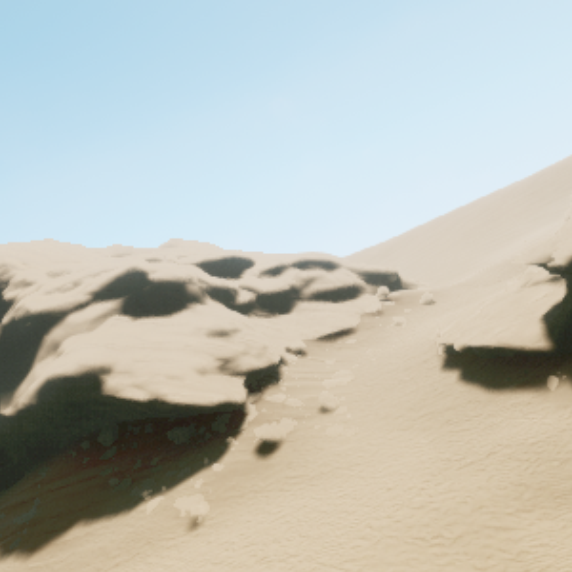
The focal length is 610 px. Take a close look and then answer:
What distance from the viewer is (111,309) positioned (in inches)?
1693

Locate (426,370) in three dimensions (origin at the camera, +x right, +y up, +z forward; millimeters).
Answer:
(7474, -4467, 34575)

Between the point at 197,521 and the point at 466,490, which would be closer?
the point at 466,490

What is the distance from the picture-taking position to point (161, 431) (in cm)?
3551

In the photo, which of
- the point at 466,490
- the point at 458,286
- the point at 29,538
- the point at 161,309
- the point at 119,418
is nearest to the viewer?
the point at 466,490

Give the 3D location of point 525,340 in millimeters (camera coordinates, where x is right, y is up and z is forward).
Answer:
(10692, -2319, 28894)

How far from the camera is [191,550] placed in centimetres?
2526

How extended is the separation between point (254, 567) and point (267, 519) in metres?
3.57

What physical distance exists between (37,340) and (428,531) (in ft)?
103

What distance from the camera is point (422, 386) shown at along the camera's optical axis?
3305 centimetres

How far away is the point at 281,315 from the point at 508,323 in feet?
68.9

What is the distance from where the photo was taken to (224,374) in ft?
121

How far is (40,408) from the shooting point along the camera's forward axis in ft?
122

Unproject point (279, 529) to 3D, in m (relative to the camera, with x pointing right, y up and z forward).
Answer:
(-0.38, -9.06, 24.17)

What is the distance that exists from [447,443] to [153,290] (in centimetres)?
2470

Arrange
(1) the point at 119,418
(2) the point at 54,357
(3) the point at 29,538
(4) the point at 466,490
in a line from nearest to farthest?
(4) the point at 466,490
(3) the point at 29,538
(1) the point at 119,418
(2) the point at 54,357

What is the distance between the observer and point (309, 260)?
54.5 m

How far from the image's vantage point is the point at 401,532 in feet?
68.2

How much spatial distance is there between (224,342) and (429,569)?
878 inches

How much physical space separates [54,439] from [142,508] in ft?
37.7

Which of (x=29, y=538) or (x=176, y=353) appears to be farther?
(x=176, y=353)

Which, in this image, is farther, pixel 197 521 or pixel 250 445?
pixel 250 445

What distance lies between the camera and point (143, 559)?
26.0 meters
